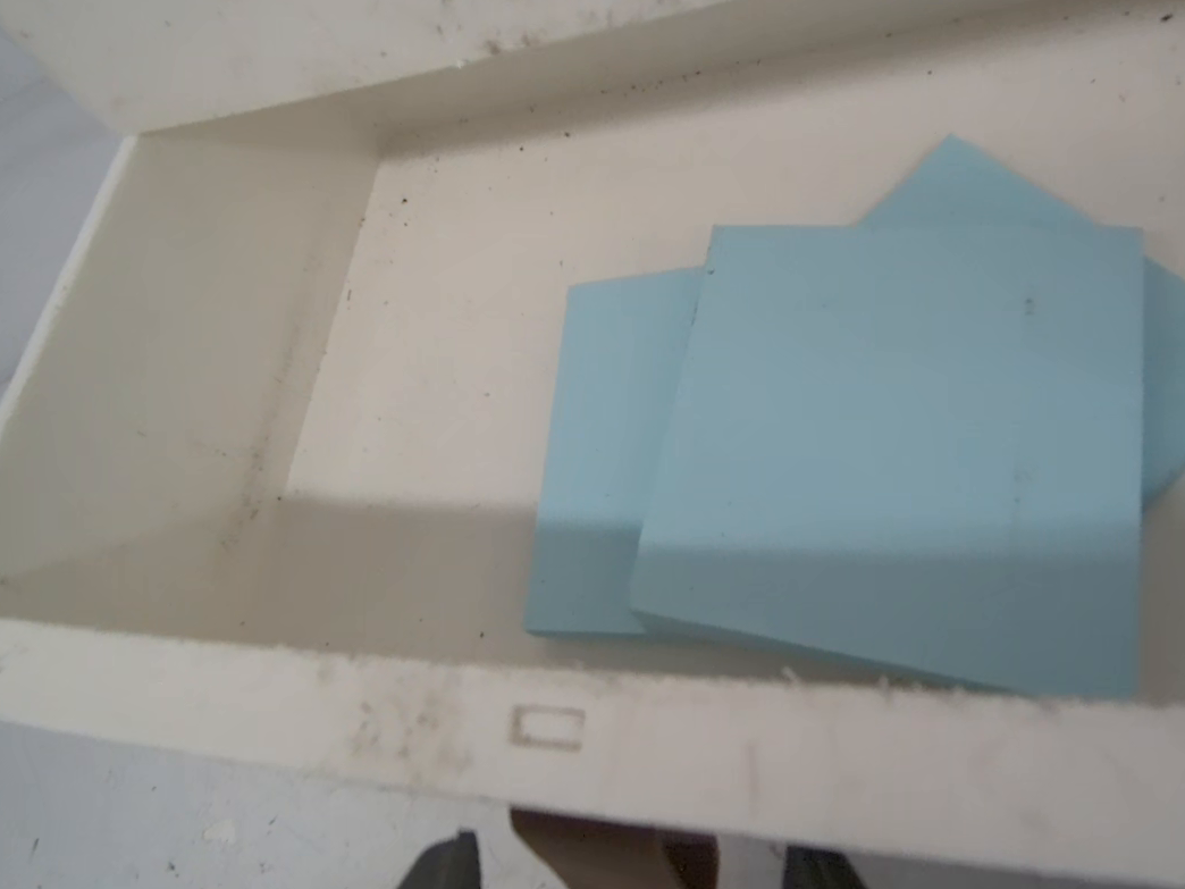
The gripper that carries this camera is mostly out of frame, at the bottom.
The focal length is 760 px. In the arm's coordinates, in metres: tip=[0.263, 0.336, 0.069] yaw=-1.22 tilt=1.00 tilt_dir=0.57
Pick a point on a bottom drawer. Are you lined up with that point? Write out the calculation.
Bottom drawer: at (393, 721)
Spot straight below the gripper: (723, 888)
Offset right in the picture ≈ -0.022 m
Offset up in the picture ≈ 0.016 m
Picture right, in the arm's axes = (cos(yaw), sin(yaw)) = (cos(-1.22), sin(-1.22)) = (0.344, -0.939)
Picture up, in the arm's axes = (-sin(yaw), cos(yaw)) = (0.939, 0.344)
Move = offset right × picture right + offset up × picture up = -0.022 × (0.344, -0.939) + 0.016 × (0.939, 0.344) = (0.007, 0.026) m
New position = tip + move = (0.263, 0.336) + (0.007, 0.026) = (0.270, 0.362) m
Distance to move = √(0.007² + 0.026²) = 0.027 m
Lined up (within 0.02 m)? 0.027 ≥ 0.02, so no
